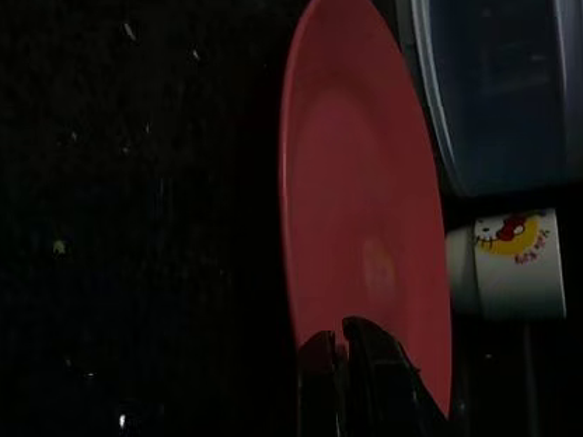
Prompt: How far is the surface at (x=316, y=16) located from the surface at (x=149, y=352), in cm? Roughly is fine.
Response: About 13 cm.

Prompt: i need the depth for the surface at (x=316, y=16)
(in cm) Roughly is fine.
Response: The camera is 20 cm from the surface at (x=316, y=16).

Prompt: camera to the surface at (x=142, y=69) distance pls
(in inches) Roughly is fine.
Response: Depth: 5 in.

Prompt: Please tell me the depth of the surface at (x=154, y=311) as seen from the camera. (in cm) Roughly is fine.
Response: Close to 13 cm.

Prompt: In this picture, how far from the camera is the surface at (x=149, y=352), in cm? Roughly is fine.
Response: The depth is 12 cm.

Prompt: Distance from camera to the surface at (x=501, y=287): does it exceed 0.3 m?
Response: yes

